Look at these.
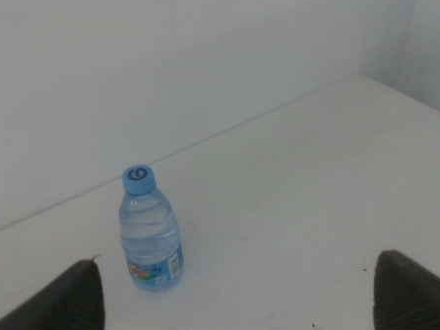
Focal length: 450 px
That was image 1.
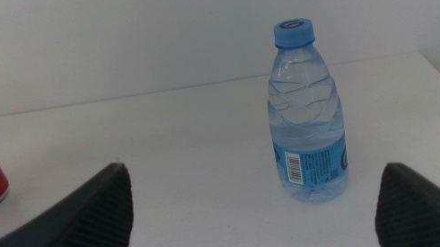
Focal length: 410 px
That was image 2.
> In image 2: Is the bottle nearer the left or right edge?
right
